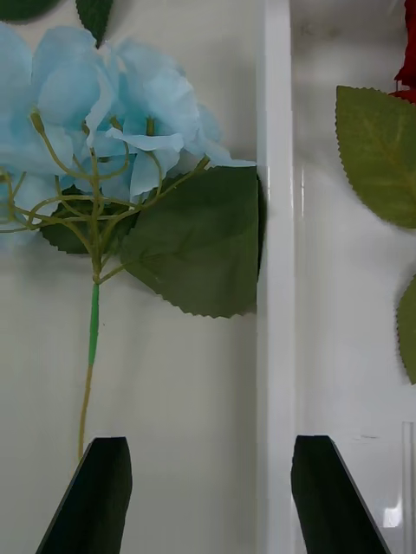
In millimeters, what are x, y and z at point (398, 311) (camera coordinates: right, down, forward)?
(102, 17, 178)

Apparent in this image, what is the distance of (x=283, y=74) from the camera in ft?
0.562

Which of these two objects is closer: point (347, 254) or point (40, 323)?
point (347, 254)

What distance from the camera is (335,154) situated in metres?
0.188

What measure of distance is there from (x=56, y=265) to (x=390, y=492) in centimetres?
22.8

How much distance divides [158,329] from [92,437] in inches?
3.12

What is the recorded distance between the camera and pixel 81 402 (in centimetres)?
20.9

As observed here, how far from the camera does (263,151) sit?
173 mm

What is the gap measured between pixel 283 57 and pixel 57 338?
0.674 ft

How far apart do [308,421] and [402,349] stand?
63 millimetres

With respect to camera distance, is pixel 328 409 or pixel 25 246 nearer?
pixel 328 409

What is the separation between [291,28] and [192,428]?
0.781 feet

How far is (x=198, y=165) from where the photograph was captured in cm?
18.6

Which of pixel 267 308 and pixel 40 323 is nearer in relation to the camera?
pixel 267 308

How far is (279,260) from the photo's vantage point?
16.3 centimetres

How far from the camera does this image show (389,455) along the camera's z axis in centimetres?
17.6

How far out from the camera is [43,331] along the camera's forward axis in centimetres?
21.6

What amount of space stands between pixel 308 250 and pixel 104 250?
0.386 feet

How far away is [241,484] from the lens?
0.190 meters

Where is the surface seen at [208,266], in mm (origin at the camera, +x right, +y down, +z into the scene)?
(3, -7, 193)

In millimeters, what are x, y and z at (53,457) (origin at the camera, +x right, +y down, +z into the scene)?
(-94, 113, 211)
